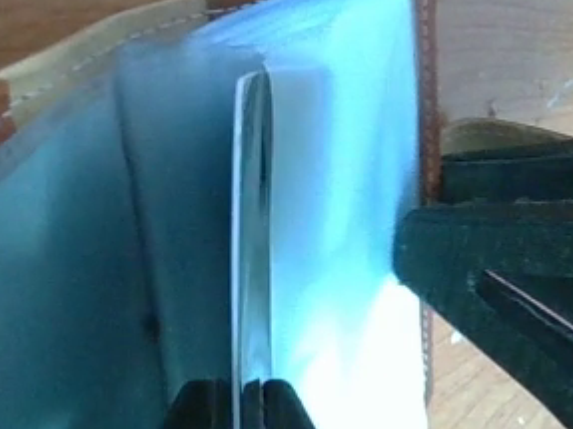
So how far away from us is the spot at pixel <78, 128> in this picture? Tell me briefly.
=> The estimated depth of the spot at pixel <78, 128> from the camera is 0.092 m.
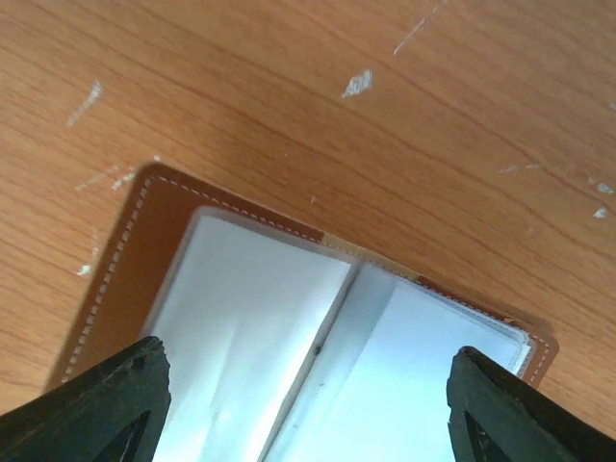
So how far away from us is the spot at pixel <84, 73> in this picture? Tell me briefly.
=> The estimated depth of the spot at pixel <84, 73> from the camera is 0.133 m.
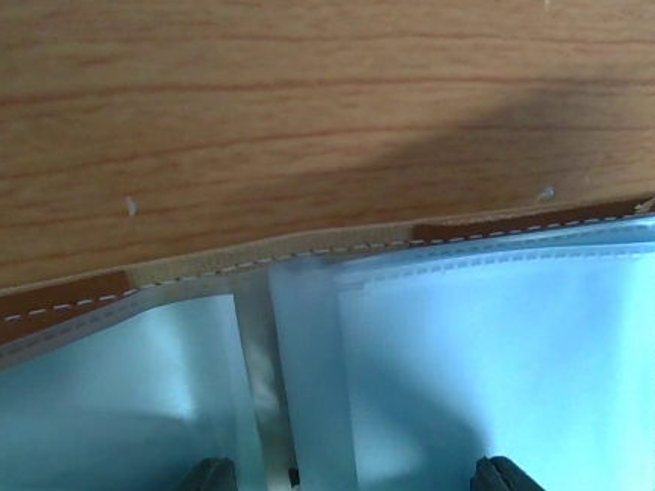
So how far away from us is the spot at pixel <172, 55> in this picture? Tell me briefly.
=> The estimated depth of the spot at pixel <172, 55> from the camera is 0.086 m.
